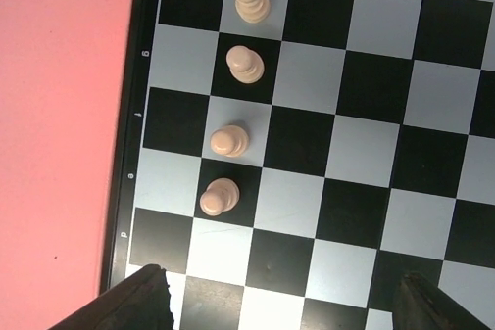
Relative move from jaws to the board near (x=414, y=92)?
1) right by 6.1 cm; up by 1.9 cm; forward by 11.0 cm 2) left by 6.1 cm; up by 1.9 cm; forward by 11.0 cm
1) right by 6.1 cm; up by 1.9 cm; forward by 11.0 cm

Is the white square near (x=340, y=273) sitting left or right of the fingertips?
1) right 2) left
1) right

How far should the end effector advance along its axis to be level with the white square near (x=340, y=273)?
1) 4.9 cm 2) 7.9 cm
2) 7.9 cm

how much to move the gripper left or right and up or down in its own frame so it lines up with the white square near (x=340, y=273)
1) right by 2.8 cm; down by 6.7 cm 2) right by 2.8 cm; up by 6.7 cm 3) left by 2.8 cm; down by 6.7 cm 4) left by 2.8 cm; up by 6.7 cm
1) right by 2.8 cm; down by 6.7 cm

